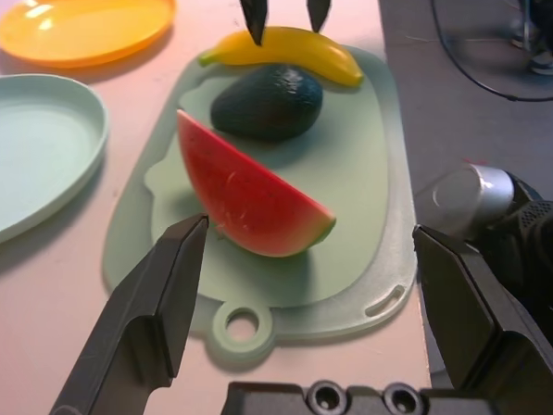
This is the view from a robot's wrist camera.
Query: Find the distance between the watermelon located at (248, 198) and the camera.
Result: about 8.4 in
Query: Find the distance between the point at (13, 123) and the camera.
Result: about 13.2 in
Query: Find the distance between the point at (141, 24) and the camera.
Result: about 17.3 in
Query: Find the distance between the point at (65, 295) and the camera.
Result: about 9.2 in
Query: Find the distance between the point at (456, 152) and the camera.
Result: about 58.6 in
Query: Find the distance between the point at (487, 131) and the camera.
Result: about 61.0 in
